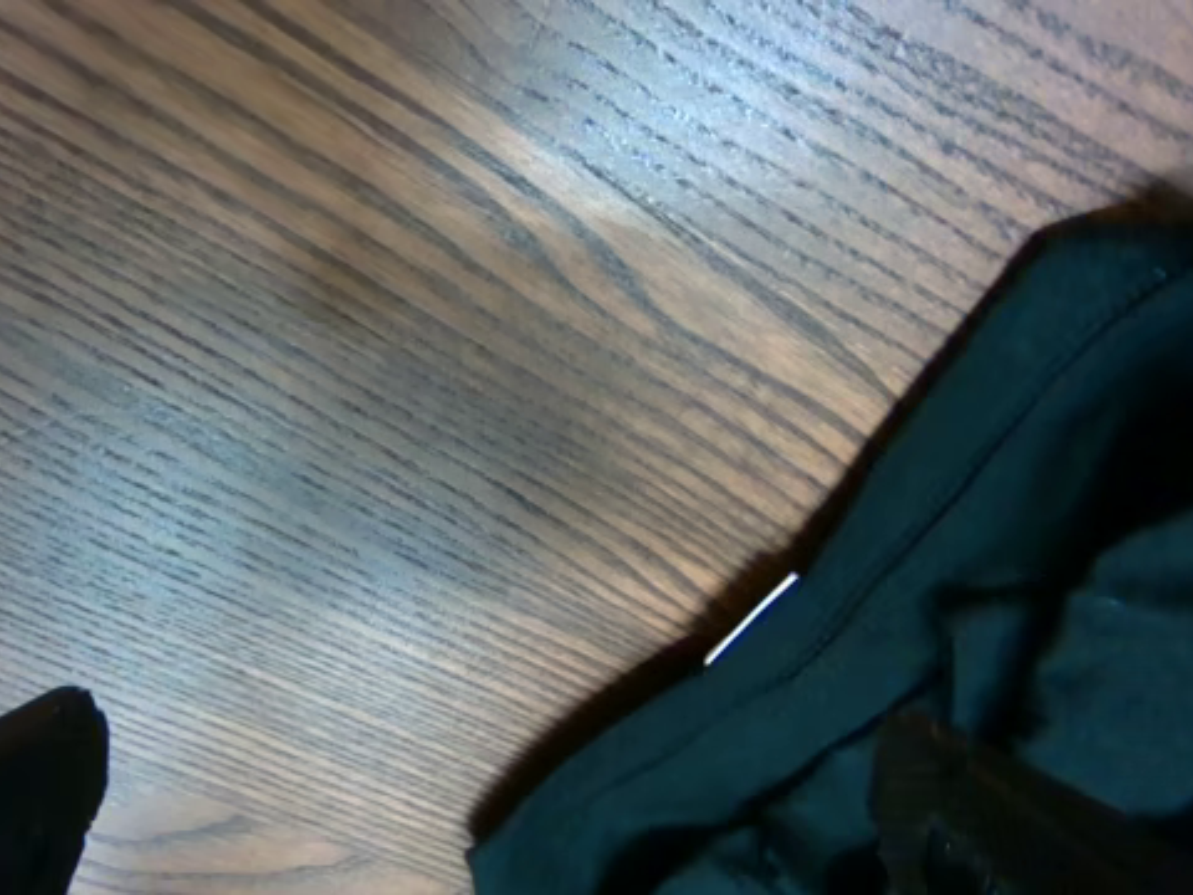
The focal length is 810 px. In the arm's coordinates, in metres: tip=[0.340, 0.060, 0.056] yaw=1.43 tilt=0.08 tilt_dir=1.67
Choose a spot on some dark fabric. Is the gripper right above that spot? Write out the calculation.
Dark fabric: at (1040, 595)
Spot straight below the gripper: (463, 481)
Offset right in the picture ≈ 0.116 m
Offset up in the picture ≈ -0.023 m
Picture right, in the arm's axes = (cos(yaw), sin(yaw)) = (cos(1.43), sin(1.43)) = (0.140, 0.990)
Picture up, in the arm's axes = (-sin(yaw), cos(yaw)) = (-0.990, 0.140)
Move = offset right · picture right + offset up · picture up = 0.116 · (0.140, 0.990) + (-0.023) · (-0.990, 0.140) = (0.039, 0.112) m
Goal = tip + move = (0.340, 0.060) + (0.039, 0.112) = (0.379, 0.172) m
Length of the move = √(0.039² + 0.112²) = 0.119 m
Lined up (within 0.02 m)? 0.119 ≥ 0.02, so no
